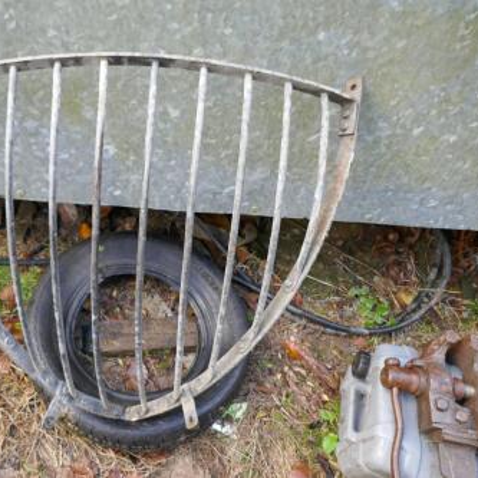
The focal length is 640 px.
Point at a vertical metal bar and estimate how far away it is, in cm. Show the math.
Position in the image: (142, 241)
Opposite edges: (142, 411), (154, 61)
Apparent size = sqrt((154 - 142)**2 + (411 - 61)**2) = 350 px
Real size ~ 71.0 cm
Depth = focal length * real size / apparent size = 640 * 71.0 / 350 = 129.8 cm
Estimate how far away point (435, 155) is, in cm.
164.9
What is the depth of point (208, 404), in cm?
171.7
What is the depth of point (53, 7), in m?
1.441
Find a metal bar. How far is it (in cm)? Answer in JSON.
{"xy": [135, 61], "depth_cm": 130.2}
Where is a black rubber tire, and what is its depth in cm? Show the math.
Position in the image: (162, 272)
Opposite edges: (76, 246), (205, 427)
Apparent size = sqrt((205 - 76)**2 + (427 - 246)**2) = 222 px
Real size ~ 63.6 cm
Depth = focal length * real size / apparent size = 640 * 63.6 / 222 = 183.4 cm
